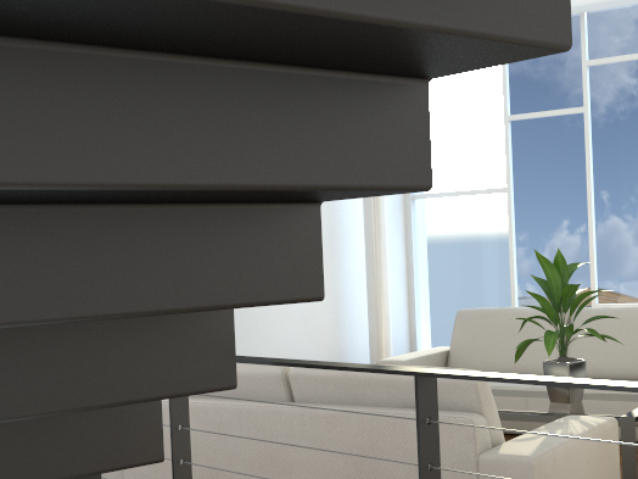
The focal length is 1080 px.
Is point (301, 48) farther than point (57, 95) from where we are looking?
Yes

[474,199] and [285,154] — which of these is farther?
[474,199]

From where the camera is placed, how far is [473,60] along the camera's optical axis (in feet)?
4.93

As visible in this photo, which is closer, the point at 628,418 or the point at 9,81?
the point at 9,81

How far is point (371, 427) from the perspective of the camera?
311 centimetres

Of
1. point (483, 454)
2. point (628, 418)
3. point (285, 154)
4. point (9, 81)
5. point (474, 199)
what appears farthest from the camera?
point (474, 199)

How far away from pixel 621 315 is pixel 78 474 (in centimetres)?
399

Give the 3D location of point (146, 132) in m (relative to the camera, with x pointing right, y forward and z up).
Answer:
(-0.21, 1.29, 0.13)

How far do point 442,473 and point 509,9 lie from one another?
6.15 ft

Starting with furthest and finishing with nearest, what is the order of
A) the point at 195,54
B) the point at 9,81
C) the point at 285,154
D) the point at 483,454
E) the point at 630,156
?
the point at 630,156
the point at 483,454
the point at 285,154
the point at 195,54
the point at 9,81

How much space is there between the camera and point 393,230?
7806 millimetres

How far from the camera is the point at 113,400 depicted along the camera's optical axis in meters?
1.81

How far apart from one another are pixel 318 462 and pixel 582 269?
456 cm

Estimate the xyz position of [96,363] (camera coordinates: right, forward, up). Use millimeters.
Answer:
(-374, 1787, -209)

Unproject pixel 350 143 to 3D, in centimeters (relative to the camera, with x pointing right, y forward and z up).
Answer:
(4, 153, 13)

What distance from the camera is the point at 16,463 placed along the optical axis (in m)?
1.94

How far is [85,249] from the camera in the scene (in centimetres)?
150

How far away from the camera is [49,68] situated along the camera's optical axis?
1.20 m

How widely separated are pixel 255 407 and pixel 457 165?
15.6ft

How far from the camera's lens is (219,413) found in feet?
11.1

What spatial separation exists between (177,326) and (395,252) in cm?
595

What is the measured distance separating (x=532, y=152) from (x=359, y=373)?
4.66 metres

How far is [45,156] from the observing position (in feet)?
3.91
